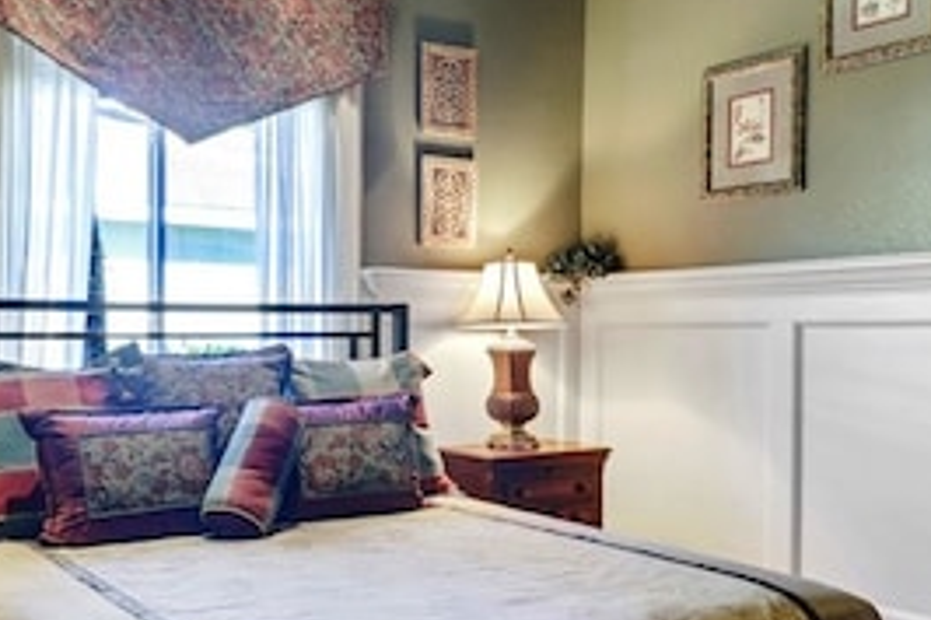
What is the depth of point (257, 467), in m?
2.971
